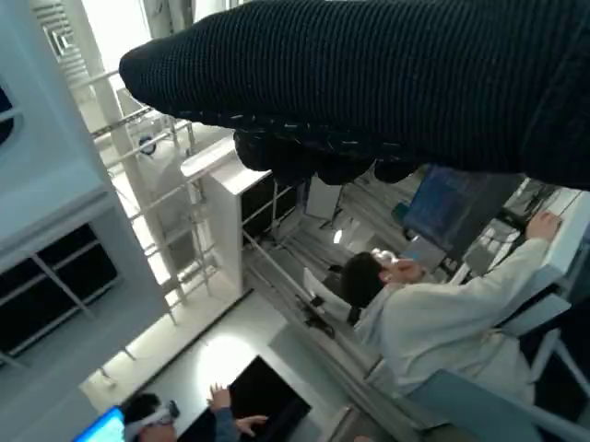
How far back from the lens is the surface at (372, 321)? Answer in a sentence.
It's about 114.9 cm away.
